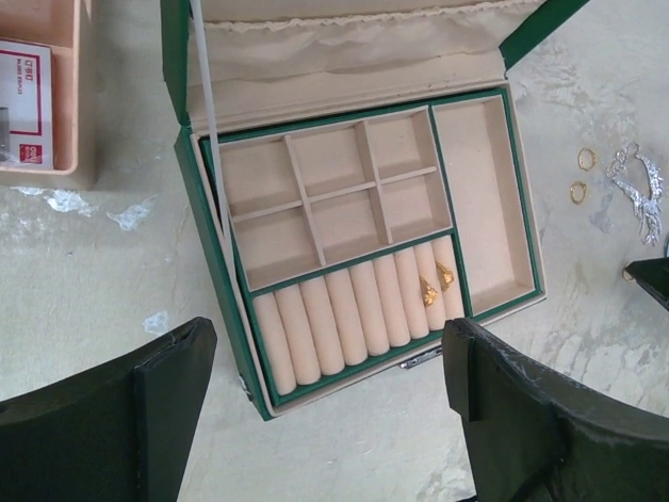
Which vertical rule-of-thirds line is the small red-and-white carton at (7, 65) nearer to: right or left?
=> Left.
Turning the photo upside down by flipping it top to bottom, on which side would the small red-and-white carton at (7, 65) appear, left or right?
=> Left.
